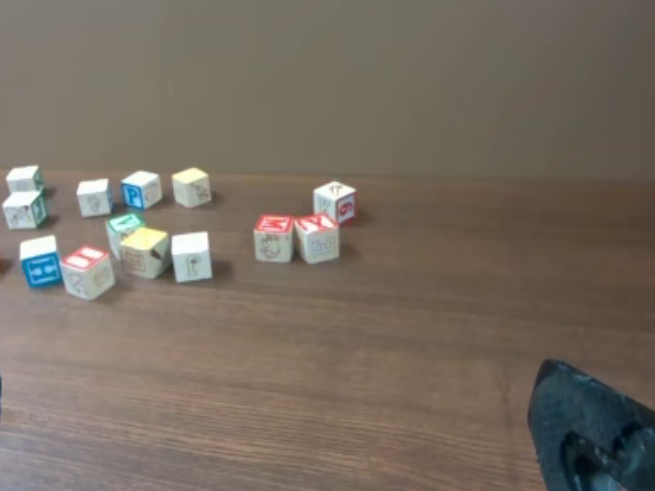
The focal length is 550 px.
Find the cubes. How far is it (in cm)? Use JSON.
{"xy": [193, 253], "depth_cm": 45.0}
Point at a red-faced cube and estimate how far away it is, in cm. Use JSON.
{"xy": [89, 274], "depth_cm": 43.8}
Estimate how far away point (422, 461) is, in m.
0.291
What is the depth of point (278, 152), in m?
0.645
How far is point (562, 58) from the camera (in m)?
0.538
